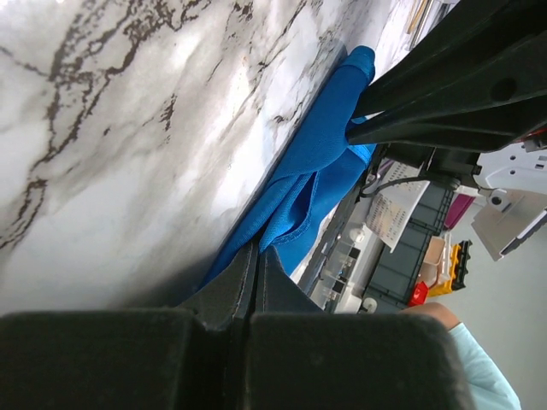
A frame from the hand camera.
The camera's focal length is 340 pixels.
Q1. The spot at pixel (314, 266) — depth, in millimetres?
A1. Approximately 418mm.

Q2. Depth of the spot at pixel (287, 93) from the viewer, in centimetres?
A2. Estimated at 12.7cm.

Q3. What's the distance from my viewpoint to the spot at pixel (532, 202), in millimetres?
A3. The camera is 811mm from the spot at pixel (532, 202).

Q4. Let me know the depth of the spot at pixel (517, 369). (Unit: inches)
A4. That's 88.8in.

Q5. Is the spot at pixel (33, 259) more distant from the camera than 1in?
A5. yep

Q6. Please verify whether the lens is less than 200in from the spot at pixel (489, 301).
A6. yep

